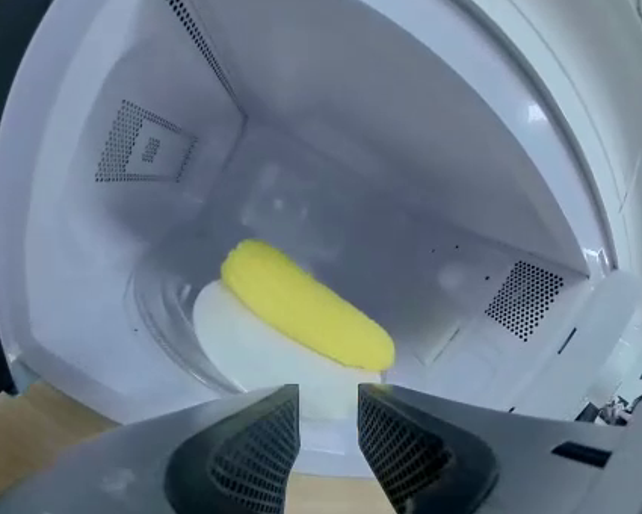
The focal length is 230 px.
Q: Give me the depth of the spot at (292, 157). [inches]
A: 11.1
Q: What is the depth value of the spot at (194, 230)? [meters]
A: 0.249
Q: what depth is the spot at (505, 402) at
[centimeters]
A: 11.5
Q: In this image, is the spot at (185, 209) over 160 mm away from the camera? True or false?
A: true
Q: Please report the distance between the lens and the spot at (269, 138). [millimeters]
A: 271
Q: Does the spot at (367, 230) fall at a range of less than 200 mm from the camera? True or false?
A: false
